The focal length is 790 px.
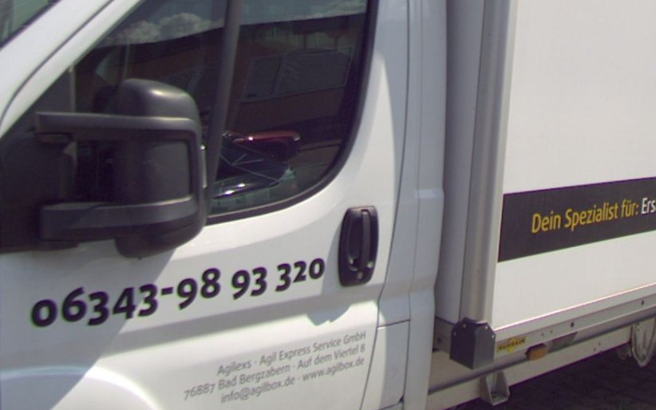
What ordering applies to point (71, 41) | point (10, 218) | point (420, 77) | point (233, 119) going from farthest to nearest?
point (10, 218), point (420, 77), point (233, 119), point (71, 41)

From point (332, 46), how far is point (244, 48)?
0.23m

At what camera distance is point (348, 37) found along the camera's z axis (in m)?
2.22

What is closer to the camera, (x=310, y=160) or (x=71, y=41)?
(x=71, y=41)

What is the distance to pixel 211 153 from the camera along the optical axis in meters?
1.88

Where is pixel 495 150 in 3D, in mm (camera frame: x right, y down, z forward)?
(522, -160, 2423)

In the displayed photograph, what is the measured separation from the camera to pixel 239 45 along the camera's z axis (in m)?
2.01

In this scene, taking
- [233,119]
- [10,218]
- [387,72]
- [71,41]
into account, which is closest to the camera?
[71,41]

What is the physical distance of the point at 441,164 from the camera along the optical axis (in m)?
2.60

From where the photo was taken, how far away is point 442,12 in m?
2.58

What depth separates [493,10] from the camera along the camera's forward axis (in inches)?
93.7

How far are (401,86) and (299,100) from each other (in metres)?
0.33

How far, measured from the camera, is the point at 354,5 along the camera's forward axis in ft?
6.39

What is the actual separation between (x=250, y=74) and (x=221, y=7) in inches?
7.3

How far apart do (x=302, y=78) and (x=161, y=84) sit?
42 cm

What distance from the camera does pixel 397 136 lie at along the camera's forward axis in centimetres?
232

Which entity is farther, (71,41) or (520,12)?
(520,12)

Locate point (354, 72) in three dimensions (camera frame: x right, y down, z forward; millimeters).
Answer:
(77, -350, 2177)

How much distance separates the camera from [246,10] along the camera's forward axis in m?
1.96

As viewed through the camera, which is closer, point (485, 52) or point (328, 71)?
point (328, 71)

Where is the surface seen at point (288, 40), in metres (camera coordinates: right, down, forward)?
(-0.10, -0.41, 2.05)

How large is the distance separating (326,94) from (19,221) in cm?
189

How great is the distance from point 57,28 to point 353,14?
705 mm
